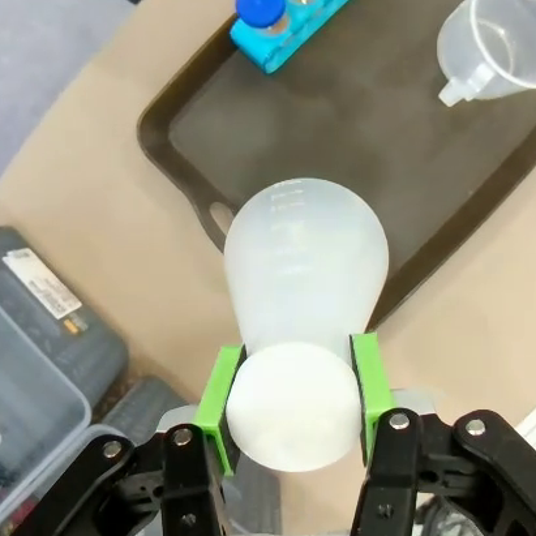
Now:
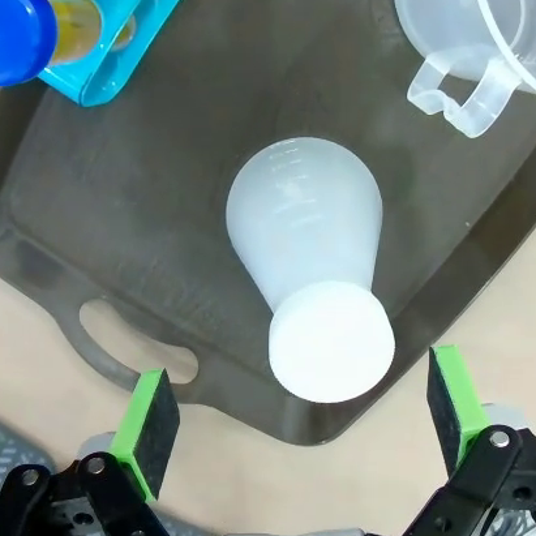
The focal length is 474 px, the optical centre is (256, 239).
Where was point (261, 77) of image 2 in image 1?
[356, 80]
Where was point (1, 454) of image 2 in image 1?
[92, 329]
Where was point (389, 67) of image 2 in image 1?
[429, 87]
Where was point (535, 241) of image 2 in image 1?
[515, 216]
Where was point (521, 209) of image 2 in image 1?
[504, 182]
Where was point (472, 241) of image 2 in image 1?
[472, 202]
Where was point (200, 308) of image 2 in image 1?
hidden
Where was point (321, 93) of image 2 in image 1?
[389, 95]
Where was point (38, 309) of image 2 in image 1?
[168, 210]
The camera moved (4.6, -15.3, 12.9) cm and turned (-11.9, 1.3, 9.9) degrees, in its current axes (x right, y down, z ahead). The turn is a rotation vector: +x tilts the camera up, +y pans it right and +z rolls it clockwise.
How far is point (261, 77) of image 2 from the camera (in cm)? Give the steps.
Same point in image 1: (356, 80)
Lens distortion: too large to triangulate
Depth by eye ≈ 23.9 cm
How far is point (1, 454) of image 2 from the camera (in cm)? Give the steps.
Same point in image 1: (92, 329)
Lens distortion: too large to triangulate
Depth by eye ≈ 32.2 cm
